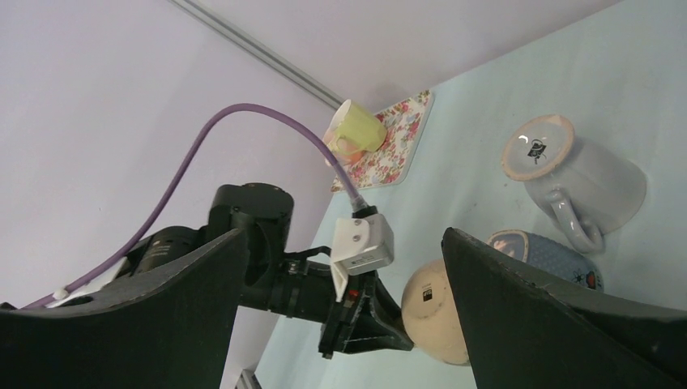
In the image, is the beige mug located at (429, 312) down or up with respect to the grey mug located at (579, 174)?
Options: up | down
down
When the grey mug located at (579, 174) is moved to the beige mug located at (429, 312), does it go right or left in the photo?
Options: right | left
left
